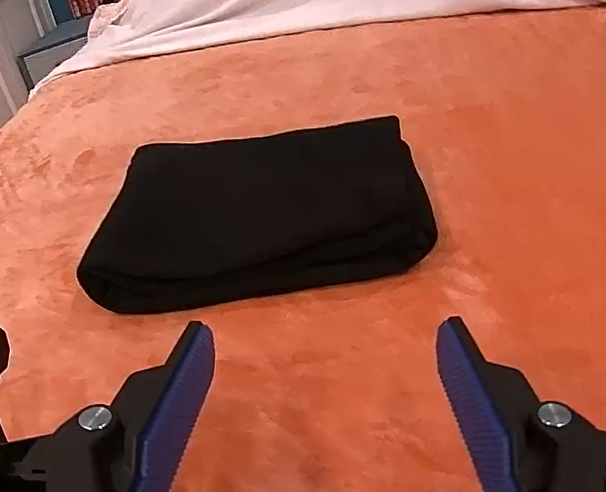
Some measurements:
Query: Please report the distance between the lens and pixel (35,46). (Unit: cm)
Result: 150.2
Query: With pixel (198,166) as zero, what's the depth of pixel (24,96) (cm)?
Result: 114.6
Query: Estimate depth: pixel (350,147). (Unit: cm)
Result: 37.5
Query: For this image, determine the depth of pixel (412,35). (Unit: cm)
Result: 68.7
